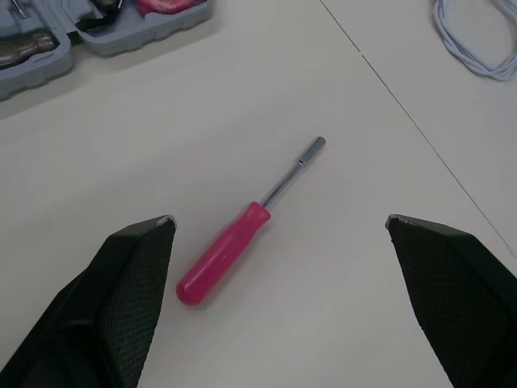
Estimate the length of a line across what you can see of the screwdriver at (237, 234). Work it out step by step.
Real span ≈ 17.0 cm
Endpoints: (182, 302), (319, 136)
Span in the image = √((319 - 182)² + (302 - 136)²) = 215 px
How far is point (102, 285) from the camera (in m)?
0.060
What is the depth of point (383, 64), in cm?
32.2
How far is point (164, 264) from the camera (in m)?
0.093
